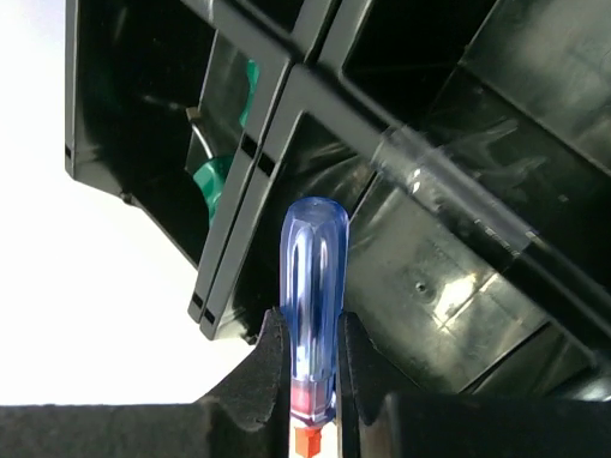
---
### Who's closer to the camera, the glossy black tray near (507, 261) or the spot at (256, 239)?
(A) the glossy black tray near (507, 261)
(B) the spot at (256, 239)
(A) the glossy black tray near (507, 261)

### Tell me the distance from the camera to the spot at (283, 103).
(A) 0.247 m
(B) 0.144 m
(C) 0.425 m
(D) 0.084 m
(B) 0.144 m

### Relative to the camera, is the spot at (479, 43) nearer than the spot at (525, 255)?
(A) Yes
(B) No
(B) No

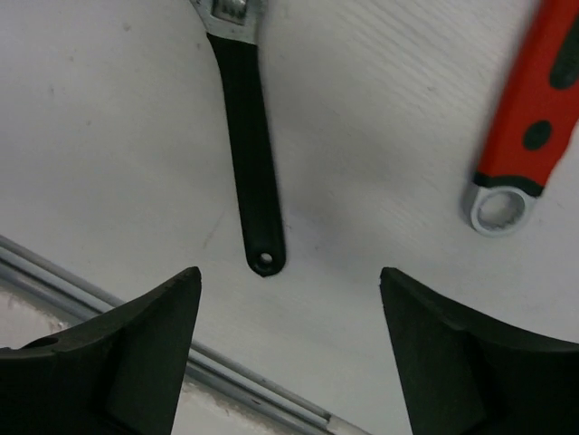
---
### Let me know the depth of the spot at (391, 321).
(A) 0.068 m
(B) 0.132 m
(B) 0.132 m

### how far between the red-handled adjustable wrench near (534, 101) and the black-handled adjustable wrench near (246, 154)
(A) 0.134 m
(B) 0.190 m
(A) 0.134 m

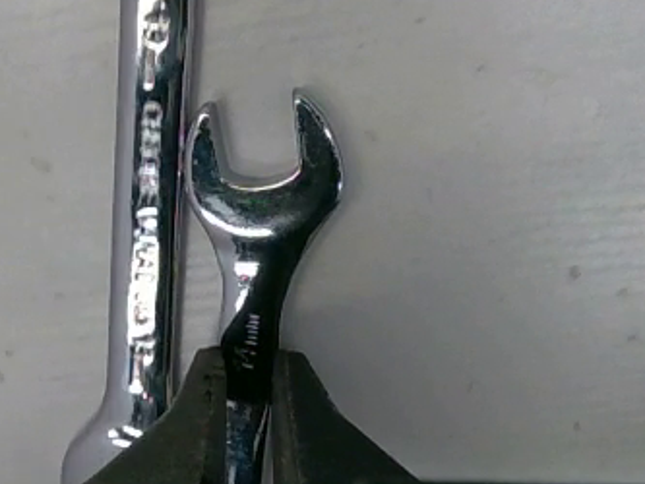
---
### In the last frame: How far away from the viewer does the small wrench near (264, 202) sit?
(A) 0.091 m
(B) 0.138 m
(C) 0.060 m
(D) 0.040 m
(B) 0.138 m

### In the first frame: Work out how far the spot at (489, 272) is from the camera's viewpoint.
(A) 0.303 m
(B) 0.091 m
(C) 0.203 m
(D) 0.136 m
(C) 0.203 m

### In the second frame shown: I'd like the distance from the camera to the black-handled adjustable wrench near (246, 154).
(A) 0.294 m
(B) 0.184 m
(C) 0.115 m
(B) 0.184 m

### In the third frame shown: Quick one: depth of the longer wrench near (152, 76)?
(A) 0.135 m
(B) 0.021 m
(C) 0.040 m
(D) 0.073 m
(A) 0.135 m

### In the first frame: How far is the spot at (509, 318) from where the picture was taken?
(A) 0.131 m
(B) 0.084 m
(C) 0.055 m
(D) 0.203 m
(D) 0.203 m

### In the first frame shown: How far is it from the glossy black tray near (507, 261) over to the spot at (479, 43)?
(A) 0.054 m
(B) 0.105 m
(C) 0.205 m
(B) 0.105 m

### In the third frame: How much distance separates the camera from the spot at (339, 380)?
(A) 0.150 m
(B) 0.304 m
(A) 0.150 m

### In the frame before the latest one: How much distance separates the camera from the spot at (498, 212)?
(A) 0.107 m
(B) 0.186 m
(B) 0.186 m

